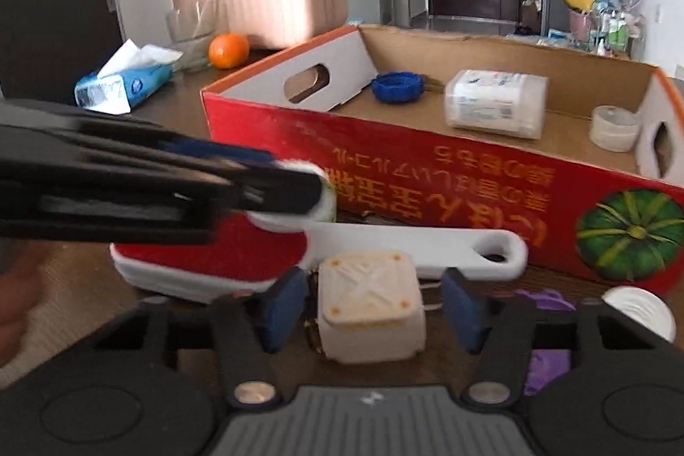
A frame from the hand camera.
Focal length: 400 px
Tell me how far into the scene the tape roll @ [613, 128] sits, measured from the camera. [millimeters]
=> The tape roll @ [613, 128] sits about 293 millimeters away.
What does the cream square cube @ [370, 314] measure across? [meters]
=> Maybe 0.038 meters.
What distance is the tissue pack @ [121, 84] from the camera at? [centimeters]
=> The camera is 43.3 centimeters from the tissue pack @ [121, 84].
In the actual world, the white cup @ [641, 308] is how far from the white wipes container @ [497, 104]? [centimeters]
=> Somewhere around 20.3 centimeters.
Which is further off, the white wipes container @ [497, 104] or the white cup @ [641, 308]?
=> I think the white wipes container.
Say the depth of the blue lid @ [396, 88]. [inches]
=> Around 15.1 inches.
